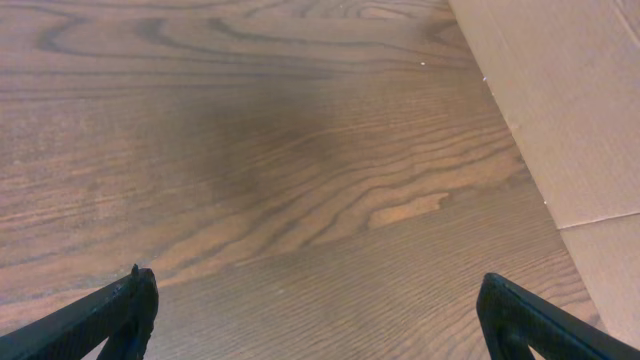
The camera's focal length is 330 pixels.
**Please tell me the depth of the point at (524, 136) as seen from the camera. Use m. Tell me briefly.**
It's about 0.471 meters away.

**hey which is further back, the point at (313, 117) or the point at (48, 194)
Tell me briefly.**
The point at (313, 117).

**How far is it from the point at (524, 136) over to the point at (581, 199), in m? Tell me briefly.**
They're about 0.111 meters apart.

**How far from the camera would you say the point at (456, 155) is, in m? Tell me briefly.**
Maybe 0.434 meters.

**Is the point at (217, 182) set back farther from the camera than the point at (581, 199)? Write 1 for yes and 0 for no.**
0

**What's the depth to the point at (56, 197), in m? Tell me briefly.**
0.276 meters or so.

